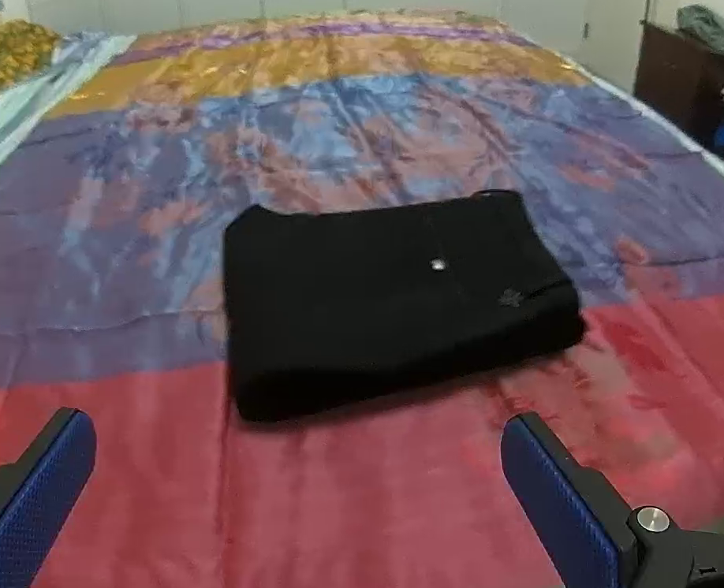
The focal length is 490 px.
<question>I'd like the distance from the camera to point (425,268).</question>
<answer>42.1 centimeters.</answer>
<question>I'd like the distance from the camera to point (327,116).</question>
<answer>76.0 centimeters.</answer>
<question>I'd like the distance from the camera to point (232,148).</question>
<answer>67.5 centimeters.</answer>
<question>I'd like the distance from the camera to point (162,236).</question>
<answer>52.3 centimeters.</answer>
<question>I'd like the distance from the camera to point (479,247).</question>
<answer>43.6 centimeters.</answer>
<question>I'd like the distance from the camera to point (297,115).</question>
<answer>76.7 centimeters.</answer>
